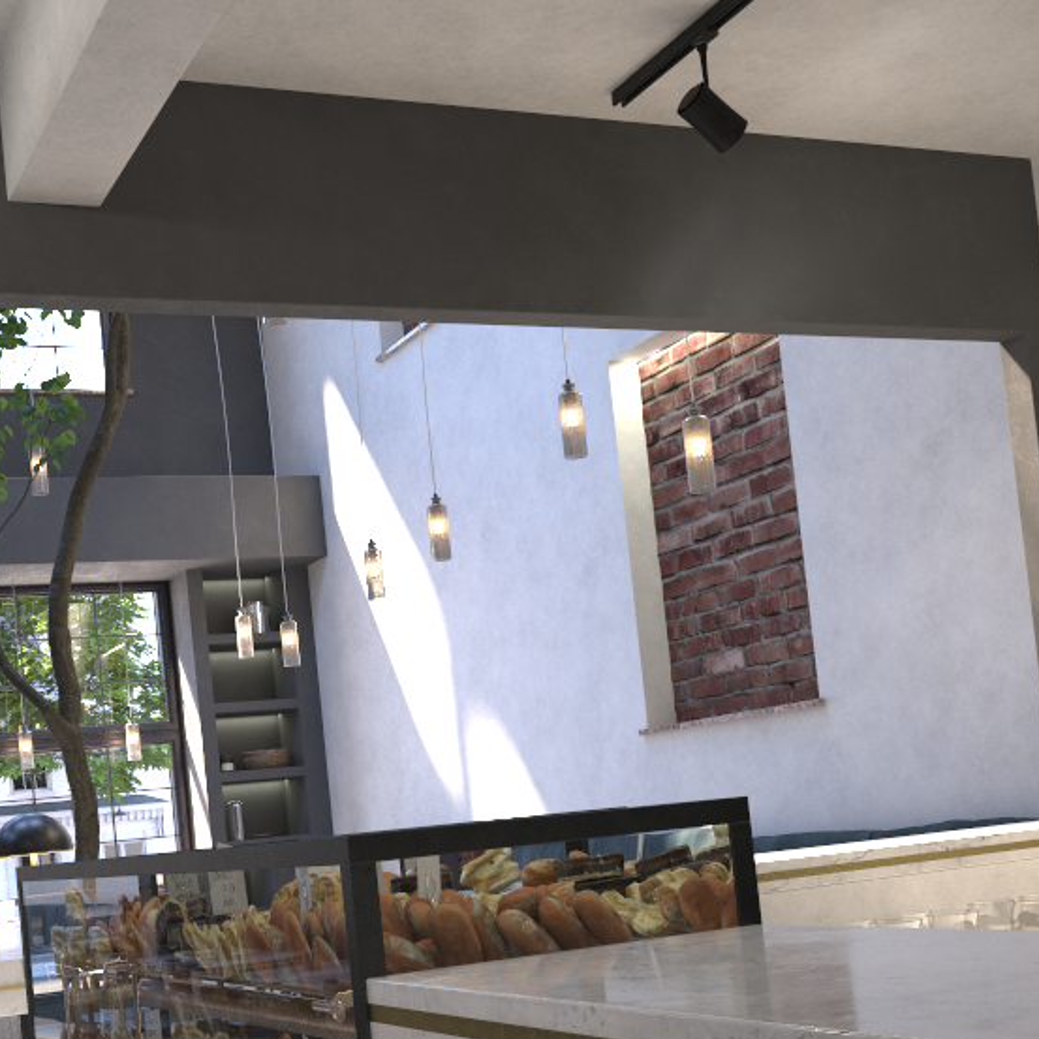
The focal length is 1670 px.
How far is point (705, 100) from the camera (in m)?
3.623
